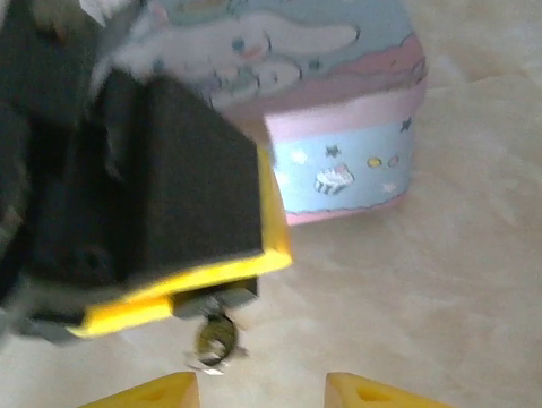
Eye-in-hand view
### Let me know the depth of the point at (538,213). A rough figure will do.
Somewhere near 8 inches.

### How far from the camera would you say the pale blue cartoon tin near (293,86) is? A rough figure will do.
Maybe 7 inches.

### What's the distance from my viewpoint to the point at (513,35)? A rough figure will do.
It's about 11 inches away.

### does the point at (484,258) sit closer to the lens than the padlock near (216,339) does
no

